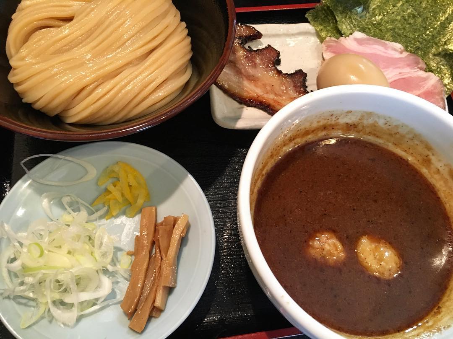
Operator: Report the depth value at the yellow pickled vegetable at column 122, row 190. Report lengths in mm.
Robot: 347 millimetres
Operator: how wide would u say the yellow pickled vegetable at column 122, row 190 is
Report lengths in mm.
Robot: 39 millimetres
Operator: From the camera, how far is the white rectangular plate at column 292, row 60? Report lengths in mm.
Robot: 417 millimetres
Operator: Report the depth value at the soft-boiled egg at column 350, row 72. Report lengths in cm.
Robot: 37.7 centimetres
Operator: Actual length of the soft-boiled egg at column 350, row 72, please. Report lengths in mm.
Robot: 50 millimetres
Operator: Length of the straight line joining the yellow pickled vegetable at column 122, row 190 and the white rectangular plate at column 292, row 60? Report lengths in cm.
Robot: 18.0 centimetres
